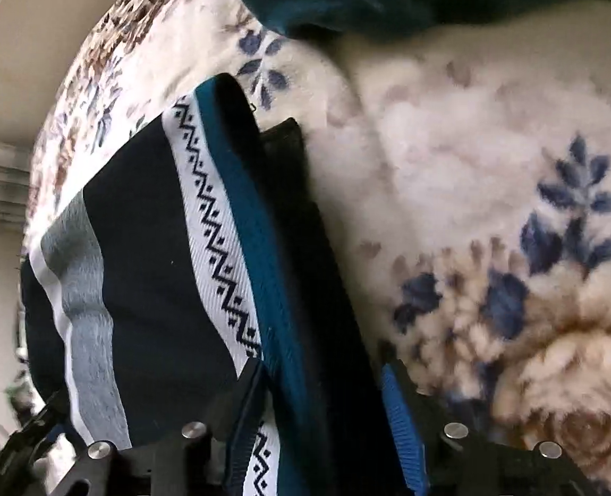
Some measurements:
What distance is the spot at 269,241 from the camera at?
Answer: Depth: 0.107 m.
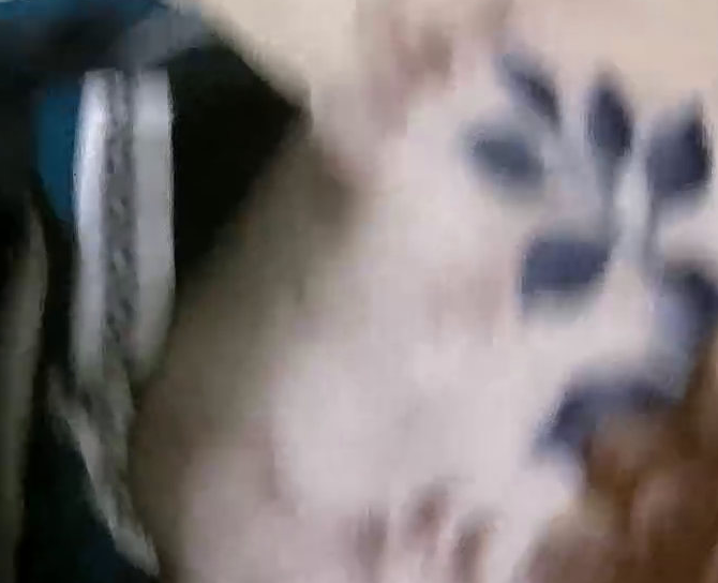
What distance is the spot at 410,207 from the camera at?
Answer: Depth: 0.197 m.
